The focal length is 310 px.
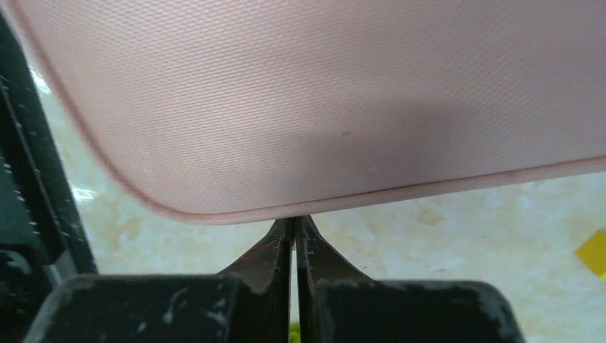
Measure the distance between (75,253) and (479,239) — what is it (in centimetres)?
35.6

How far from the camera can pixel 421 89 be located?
0.09 metres

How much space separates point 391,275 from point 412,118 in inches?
7.97

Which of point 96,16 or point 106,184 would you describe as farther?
point 106,184

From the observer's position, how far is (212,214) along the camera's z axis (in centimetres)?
10.9

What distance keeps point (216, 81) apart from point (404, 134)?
5.8 cm

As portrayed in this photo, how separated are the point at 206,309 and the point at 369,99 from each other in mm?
74

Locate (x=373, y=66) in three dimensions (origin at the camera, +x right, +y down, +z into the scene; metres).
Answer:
(0.020, -0.030, 0.086)

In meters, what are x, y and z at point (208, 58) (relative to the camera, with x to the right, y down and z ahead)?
(-0.026, -0.031, 0.084)

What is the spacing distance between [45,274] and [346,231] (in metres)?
0.29

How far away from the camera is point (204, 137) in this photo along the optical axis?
94 millimetres

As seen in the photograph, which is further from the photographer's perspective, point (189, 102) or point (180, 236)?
point (180, 236)

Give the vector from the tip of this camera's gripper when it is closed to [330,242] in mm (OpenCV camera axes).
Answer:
(26, 35, 98)

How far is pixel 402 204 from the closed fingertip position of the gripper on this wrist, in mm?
108

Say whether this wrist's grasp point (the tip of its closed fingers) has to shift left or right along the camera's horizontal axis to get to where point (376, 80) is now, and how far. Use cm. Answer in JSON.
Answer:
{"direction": "right", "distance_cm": 2.5}

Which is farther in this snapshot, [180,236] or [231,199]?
[180,236]

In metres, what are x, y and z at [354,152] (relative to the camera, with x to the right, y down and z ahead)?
(0.016, -0.007, 0.098)

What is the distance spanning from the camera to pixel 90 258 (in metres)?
0.28

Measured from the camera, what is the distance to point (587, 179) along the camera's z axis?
20.5cm

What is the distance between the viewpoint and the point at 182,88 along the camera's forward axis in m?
0.09

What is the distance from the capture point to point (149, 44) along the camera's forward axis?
0.271 ft

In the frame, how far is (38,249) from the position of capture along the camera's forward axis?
27.2 centimetres

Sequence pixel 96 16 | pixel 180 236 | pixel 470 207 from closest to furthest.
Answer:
pixel 96 16
pixel 470 207
pixel 180 236

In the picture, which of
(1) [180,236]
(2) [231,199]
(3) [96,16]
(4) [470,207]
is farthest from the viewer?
(1) [180,236]

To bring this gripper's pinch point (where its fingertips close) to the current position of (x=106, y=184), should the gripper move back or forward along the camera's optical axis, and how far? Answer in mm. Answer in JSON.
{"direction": "forward", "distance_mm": 87}

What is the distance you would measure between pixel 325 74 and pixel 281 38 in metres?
0.01

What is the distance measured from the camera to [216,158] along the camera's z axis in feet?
0.32
